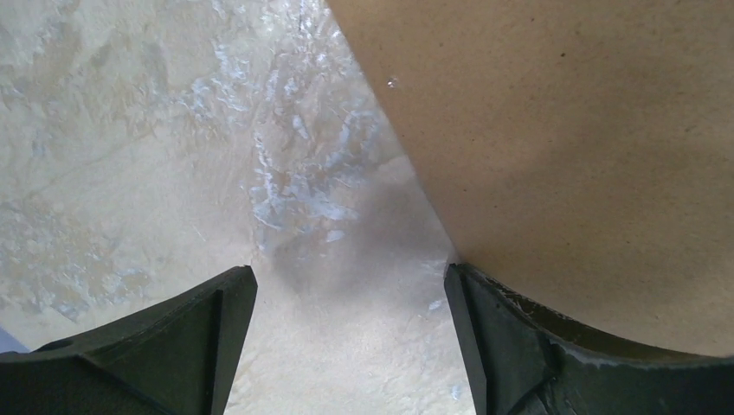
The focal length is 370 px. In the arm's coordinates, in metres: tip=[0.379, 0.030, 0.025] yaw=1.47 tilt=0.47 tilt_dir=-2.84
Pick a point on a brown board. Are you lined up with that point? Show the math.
Brown board: pixel (556, 99)
Where the gripper would land: (359, 260)
Error right in the image ≈ 0.065 m
Error up in the image ≈ 0.068 m
Image right, in the arm's axes = (cos(yaw), sin(yaw)) = (cos(1.47), sin(1.47)) = (0.101, 0.995)
Image up, in the arm's axes = (-sin(yaw), cos(yaw)) = (-0.995, 0.101)
Move = error right * image right + error up * image up = 0.065 * (0.101, 0.995) + 0.068 * (-0.995, 0.101) = (-0.061, 0.072) m
New position = tip + move = (0.379, 0.030) + (-0.061, 0.072) = (0.318, 0.102) m
Distance to move = sqrt((-0.061)^2 + 0.072^2) = 0.094 m
Lined up (within 0.02 m)? 0.094 >= 0.02, so no
